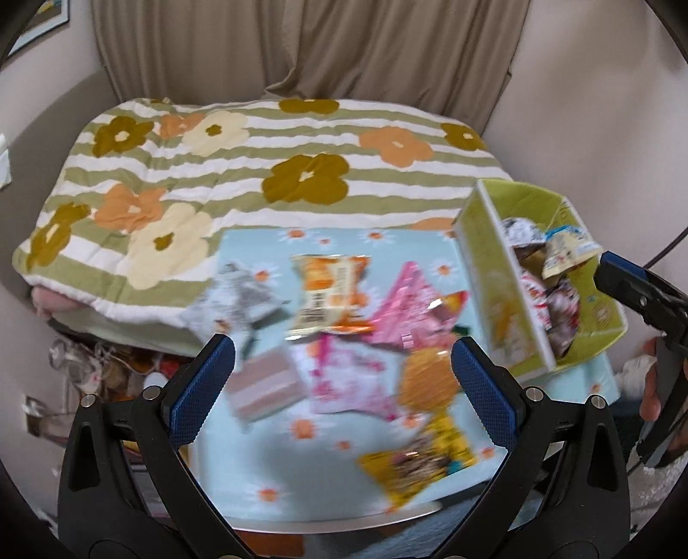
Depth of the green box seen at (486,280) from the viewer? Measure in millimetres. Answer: 359 millimetres
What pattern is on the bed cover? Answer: Stripes with large flowers
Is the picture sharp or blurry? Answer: Somewhat blurry
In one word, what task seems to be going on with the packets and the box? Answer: Sorting
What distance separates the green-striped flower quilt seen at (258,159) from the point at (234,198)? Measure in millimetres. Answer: 206 millimetres
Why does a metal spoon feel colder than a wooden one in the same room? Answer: Metal conducts heat away from your hand faster than wood does.
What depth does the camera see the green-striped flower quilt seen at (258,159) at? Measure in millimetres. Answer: 826 millimetres
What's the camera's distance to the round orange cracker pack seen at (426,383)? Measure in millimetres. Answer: 284 millimetres
